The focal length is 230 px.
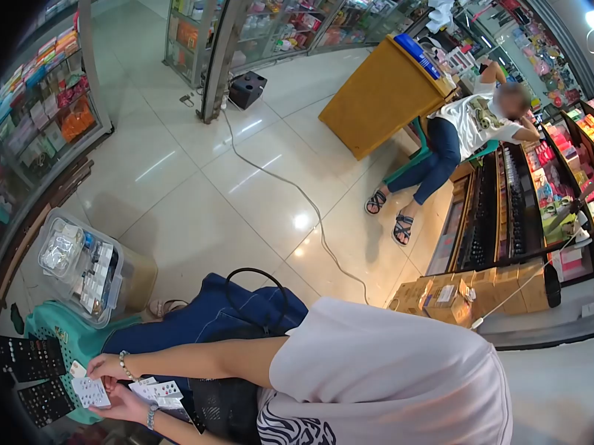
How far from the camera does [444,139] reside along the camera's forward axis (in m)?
0.977

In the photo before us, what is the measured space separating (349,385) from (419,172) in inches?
48.83

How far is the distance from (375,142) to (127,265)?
138.8 centimetres

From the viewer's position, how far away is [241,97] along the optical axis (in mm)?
1102

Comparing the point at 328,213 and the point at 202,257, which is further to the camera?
the point at 328,213

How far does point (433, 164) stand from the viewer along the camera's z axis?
3.336 ft

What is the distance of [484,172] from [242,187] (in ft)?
7.187

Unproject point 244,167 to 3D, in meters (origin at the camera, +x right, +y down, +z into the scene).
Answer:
(-0.260, -0.268, 1.082)

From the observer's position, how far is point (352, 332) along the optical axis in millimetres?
165

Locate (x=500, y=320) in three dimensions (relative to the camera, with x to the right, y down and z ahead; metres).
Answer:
(1.163, 0.577, 0.826)

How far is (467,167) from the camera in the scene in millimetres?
1683

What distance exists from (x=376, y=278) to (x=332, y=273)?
0.287m

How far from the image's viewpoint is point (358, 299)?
113.0 cm

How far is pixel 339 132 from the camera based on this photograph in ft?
4.671

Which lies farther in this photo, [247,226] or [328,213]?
[328,213]

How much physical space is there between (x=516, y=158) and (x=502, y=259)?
61.12 inches

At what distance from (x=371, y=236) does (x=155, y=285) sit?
1165 mm

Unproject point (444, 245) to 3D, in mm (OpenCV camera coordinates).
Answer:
(1090, 168, 1438)

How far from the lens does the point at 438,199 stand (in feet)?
5.635

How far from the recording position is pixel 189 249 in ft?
2.916
